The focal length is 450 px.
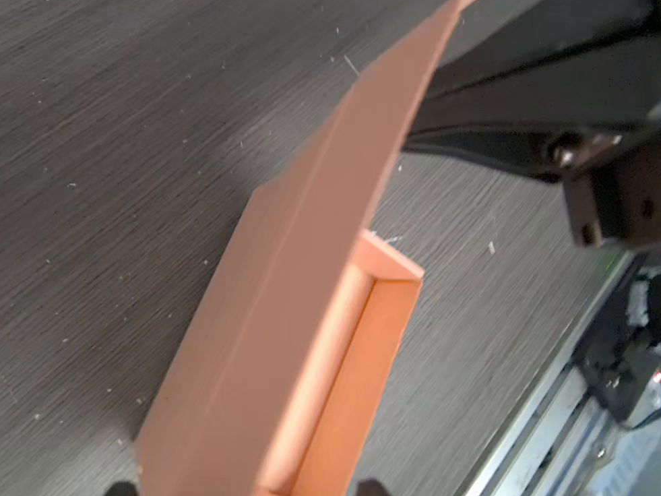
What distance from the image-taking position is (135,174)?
0.789 feet

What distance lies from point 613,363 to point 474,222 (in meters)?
0.170

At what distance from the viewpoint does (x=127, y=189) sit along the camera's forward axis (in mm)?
237

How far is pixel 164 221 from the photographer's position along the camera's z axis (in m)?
0.247

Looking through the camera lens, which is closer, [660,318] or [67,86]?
[67,86]

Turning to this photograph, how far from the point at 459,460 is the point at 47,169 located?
324 millimetres

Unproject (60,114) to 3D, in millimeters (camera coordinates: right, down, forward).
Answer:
(-146, -68, 222)

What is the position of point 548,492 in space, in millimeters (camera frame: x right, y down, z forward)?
(160, 174, 383)

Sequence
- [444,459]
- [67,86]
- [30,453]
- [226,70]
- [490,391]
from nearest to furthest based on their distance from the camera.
[30,453]
[67,86]
[226,70]
[444,459]
[490,391]

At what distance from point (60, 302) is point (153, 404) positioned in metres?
0.070

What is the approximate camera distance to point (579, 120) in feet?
0.458

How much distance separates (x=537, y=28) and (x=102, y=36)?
21.6cm

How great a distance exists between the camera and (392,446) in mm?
315

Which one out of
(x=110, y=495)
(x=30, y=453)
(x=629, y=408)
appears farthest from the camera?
(x=629, y=408)

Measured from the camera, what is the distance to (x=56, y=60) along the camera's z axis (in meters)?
0.223

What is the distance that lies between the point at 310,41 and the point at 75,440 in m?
0.273

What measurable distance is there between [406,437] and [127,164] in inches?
9.68

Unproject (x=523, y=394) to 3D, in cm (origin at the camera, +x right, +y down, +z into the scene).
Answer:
(14.3, 10.6, 38.5)

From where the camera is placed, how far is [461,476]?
344 millimetres

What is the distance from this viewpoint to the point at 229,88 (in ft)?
0.912

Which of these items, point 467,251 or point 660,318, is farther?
point 660,318

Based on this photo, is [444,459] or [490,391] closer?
[444,459]

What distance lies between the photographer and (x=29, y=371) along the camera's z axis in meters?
0.202
